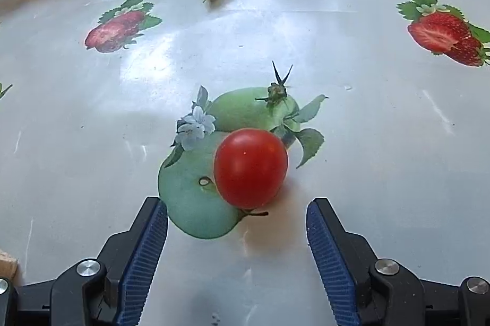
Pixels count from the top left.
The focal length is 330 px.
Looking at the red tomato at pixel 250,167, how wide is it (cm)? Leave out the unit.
3.0
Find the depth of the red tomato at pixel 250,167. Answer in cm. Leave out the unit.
12.9
